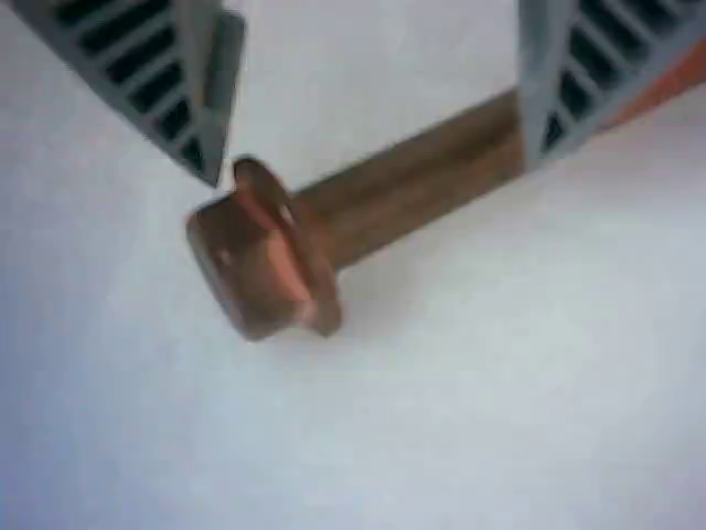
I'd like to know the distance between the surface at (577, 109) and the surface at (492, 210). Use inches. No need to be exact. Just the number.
3
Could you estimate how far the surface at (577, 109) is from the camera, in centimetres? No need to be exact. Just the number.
7
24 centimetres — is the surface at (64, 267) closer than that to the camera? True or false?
True.
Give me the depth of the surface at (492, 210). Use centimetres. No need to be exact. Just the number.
15
